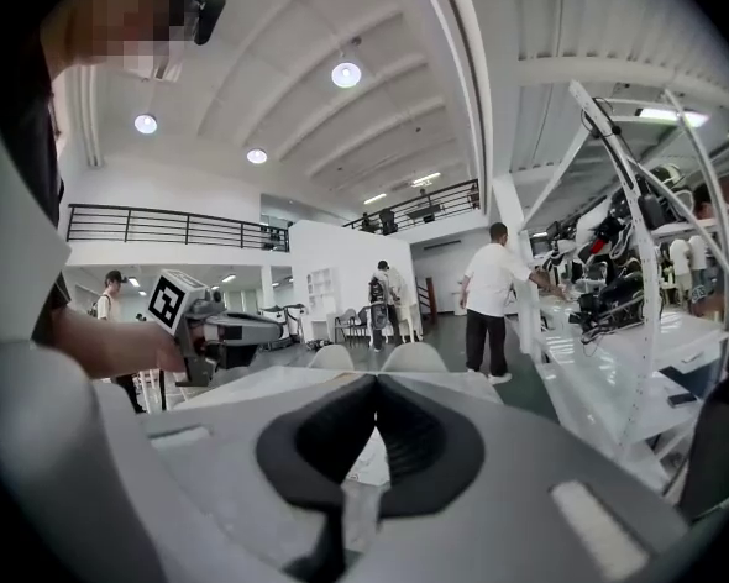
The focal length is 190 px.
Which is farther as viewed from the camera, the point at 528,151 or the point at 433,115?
the point at 433,115

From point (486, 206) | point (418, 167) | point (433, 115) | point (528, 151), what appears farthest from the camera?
point (418, 167)

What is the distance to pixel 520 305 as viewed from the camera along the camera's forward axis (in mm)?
1961

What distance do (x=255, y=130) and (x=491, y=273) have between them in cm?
687.6

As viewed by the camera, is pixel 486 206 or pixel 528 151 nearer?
pixel 528 151

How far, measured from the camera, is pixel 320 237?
197.92 inches

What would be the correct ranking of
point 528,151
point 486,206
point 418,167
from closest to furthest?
point 528,151 < point 486,206 < point 418,167

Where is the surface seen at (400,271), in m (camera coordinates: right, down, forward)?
(0.777, -0.434, 3.896)

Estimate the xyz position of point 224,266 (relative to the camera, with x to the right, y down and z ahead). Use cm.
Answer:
(-391.8, -66.6, 453.0)

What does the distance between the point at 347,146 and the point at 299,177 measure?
229.0 cm

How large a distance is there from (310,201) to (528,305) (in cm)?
747.3

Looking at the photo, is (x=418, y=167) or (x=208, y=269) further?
(x=418, y=167)

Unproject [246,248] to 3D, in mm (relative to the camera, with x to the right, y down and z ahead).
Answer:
(-3457, -1209, 4900)

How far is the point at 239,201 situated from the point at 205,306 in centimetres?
644.0

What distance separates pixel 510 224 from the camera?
1.894 m

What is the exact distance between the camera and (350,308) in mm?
4666

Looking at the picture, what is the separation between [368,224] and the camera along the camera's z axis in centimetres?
616.3

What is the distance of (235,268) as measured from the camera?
500.2 cm

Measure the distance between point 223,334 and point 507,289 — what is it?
208.0 cm

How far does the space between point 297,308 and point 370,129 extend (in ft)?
19.745

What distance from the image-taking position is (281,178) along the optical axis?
5823mm

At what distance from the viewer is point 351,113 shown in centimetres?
405.6

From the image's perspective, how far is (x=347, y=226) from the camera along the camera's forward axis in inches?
257.94
